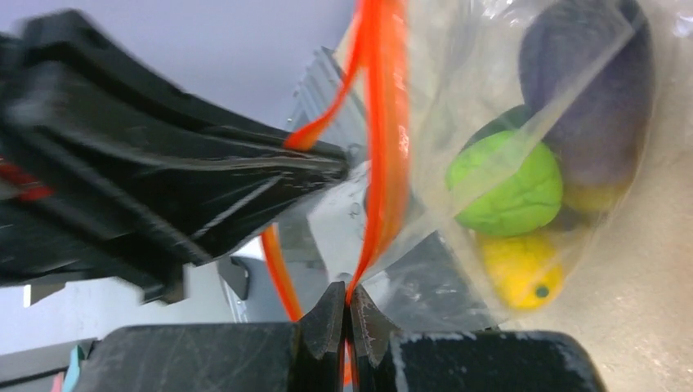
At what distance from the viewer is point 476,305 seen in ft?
1.139

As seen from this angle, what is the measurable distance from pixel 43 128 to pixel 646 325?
1.137 ft

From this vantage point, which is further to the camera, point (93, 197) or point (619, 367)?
point (619, 367)

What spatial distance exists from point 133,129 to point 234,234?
0.228ft

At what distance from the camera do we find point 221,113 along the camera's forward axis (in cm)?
14.9

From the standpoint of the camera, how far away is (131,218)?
12.6 cm

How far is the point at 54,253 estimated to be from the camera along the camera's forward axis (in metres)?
0.120

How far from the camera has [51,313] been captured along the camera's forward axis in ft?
6.221

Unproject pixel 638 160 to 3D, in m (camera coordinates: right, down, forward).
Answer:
(0.203, -0.028, 0.249)

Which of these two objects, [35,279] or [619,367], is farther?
[619,367]

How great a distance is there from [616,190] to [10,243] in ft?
1.095

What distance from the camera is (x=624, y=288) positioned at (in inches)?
10.13

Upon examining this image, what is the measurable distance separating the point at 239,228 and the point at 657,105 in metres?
0.286

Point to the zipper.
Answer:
[382,122]

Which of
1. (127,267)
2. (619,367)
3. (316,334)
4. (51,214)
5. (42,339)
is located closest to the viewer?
(316,334)

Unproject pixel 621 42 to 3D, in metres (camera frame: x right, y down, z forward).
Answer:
(0.179, -0.105, 0.233)

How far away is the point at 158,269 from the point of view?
0.147 m

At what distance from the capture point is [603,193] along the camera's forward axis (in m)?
0.256
